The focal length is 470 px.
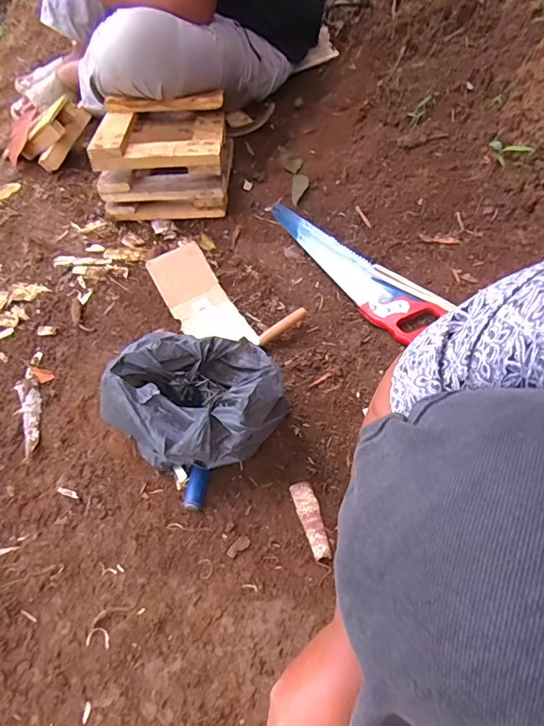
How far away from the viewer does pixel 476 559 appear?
0.448ft

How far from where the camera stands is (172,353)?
2.217 ft

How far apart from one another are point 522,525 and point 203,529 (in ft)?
1.781

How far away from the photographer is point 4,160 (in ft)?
4.029

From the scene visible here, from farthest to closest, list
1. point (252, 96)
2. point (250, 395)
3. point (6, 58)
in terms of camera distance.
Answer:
point (6, 58) → point (252, 96) → point (250, 395)

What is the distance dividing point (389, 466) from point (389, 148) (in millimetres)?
922

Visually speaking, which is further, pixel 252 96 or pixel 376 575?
pixel 252 96

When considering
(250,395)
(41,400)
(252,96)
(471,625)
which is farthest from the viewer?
(252,96)

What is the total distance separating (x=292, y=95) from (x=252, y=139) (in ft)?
0.651

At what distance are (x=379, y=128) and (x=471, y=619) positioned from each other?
103.9 cm

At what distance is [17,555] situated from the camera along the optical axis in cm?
66.5

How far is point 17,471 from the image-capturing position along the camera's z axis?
72.9 cm

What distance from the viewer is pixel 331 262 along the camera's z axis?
34.32 inches

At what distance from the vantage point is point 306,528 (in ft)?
1.970

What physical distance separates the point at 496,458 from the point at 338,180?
923 mm

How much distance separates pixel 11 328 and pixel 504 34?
106.5 centimetres

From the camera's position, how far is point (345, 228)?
0.914 metres

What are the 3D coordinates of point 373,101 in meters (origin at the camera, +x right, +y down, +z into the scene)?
(0.223, -0.574, 1.025)

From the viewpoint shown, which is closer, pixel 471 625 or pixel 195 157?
pixel 471 625

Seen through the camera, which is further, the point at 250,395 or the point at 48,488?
the point at 48,488

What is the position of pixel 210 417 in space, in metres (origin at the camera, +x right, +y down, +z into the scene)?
(-0.070, 0.063, 0.539)

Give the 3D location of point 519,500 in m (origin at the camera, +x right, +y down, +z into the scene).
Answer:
(0.073, 0.040, 0.137)

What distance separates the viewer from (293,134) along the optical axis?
1110 mm
